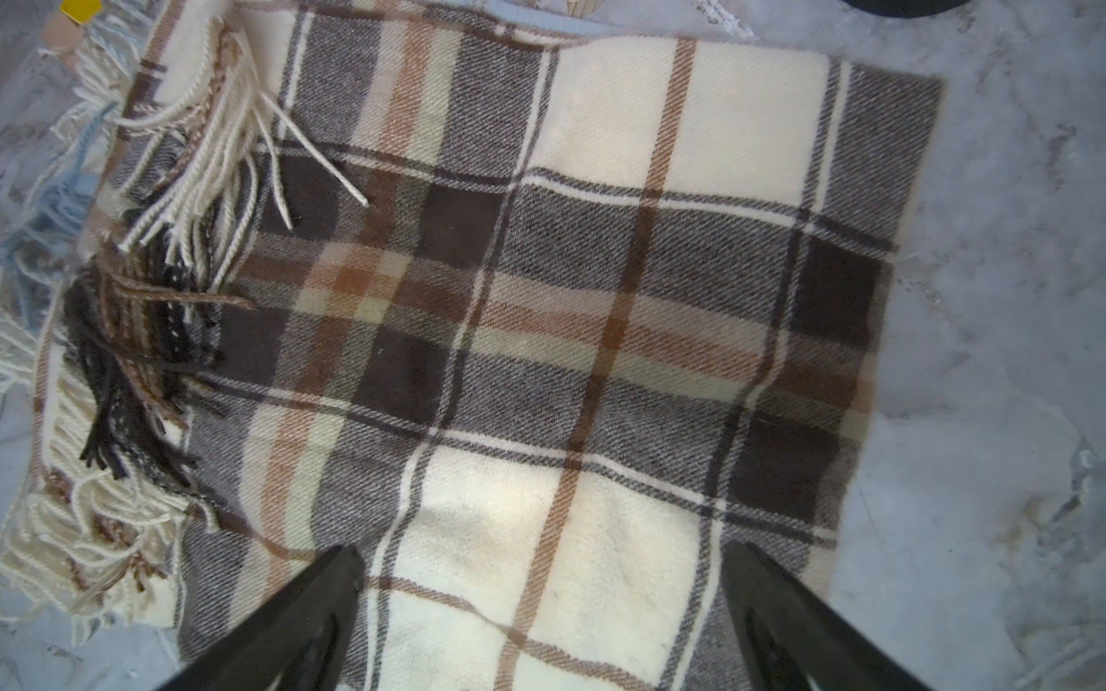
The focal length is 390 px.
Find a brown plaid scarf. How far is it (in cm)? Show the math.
Location: (539, 378)
Edges: (145, 316), (870, 406)
Apparent span = √((870 − 145)² + (406 − 316)²) = 731 px
Physical span ≈ 37.5 cm
Depth = focal length × physical span / apparent span = 390 × 37.5 / 731 = 20.0 cm
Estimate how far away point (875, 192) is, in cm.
18.0
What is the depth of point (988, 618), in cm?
18.8
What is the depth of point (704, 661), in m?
0.17
